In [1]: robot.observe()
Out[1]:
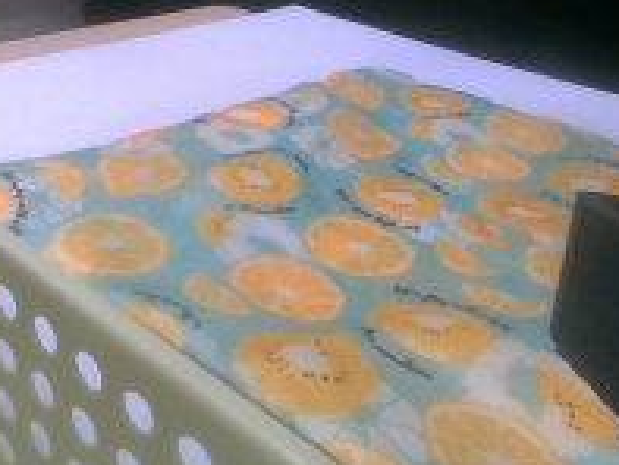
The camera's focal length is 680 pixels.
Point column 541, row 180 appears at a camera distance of 42.9 cm.
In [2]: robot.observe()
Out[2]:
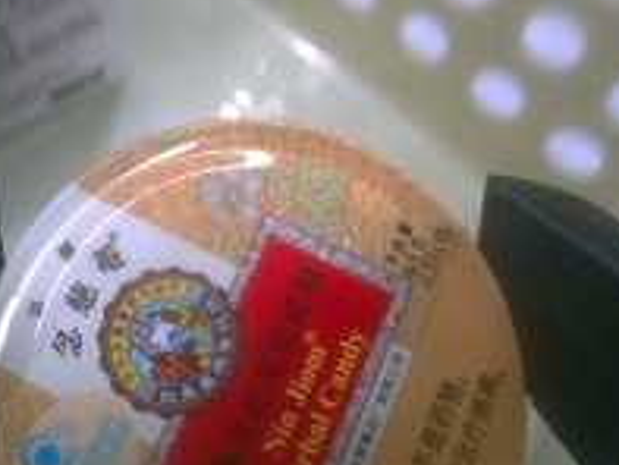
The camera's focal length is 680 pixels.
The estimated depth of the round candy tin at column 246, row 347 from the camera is 7.7 cm.
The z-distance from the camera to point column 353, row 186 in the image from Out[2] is 8.1 cm.
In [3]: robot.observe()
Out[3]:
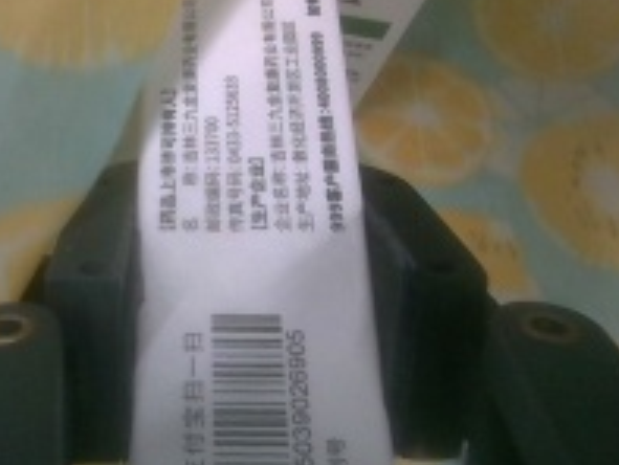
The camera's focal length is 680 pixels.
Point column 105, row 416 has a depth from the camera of 6.8 cm.
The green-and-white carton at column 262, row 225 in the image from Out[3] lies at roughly 7.9 cm from the camera.
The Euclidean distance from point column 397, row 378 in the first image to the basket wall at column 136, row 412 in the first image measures 14.8 cm.
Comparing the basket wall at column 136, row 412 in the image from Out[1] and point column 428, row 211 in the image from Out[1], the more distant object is point column 428, row 211 in the image from Out[1].
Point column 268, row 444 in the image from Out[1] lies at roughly 11.2 cm from the camera.
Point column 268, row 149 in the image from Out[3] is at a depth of 8.4 cm.
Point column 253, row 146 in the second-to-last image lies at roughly 7.8 cm from the camera.
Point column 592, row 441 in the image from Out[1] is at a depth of 25.7 cm.
